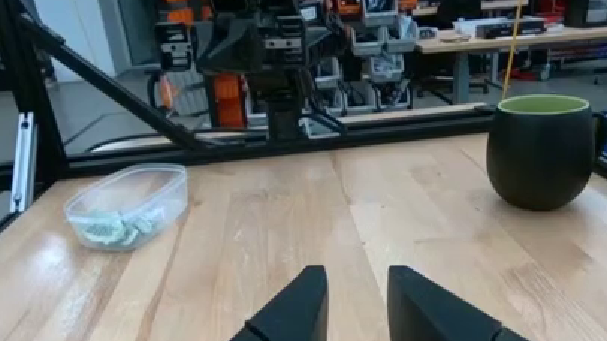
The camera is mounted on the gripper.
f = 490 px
Edge to edge, the dark green cup at (549, 132) spans 4.1 inches.
From the viewpoint of this photo, the dark green cup at (549, 132) is 17.9 inches away.
